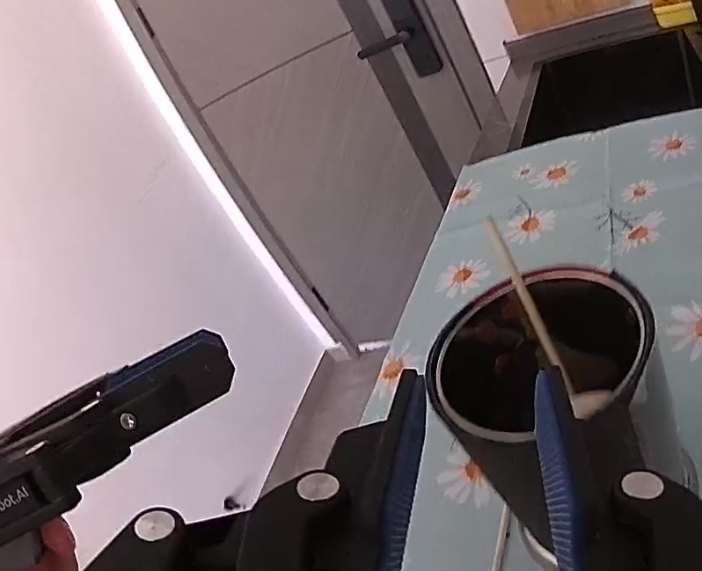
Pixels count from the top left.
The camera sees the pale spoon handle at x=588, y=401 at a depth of 19.2 centimeters.
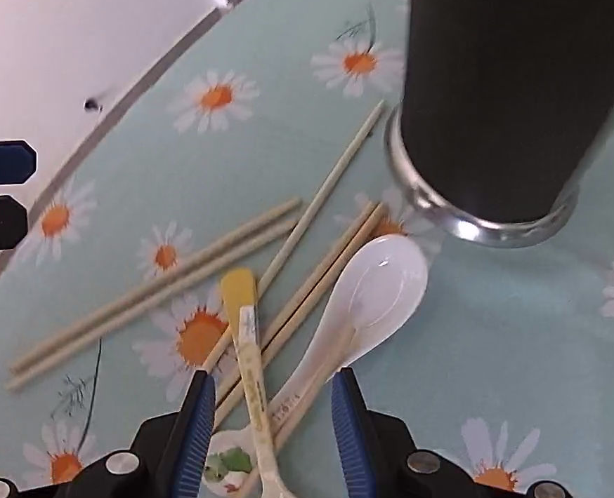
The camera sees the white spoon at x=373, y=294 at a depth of 18.4 centimeters.
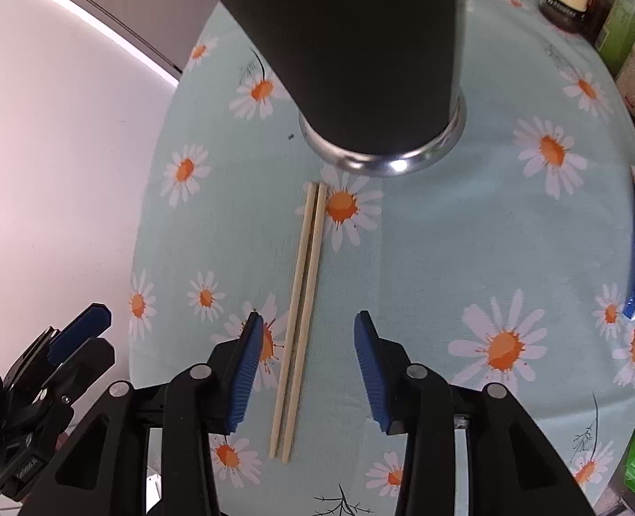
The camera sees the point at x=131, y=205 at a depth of 120.5 centimeters.
